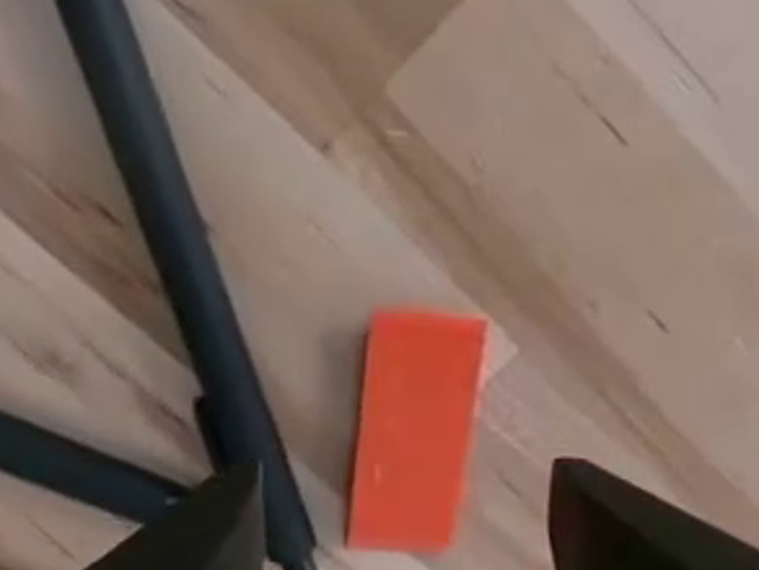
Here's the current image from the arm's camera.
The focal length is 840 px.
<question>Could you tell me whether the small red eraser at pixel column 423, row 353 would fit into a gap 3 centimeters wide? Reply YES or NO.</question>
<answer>YES</answer>
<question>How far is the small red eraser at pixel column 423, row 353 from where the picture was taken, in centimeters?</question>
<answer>14.4</answer>
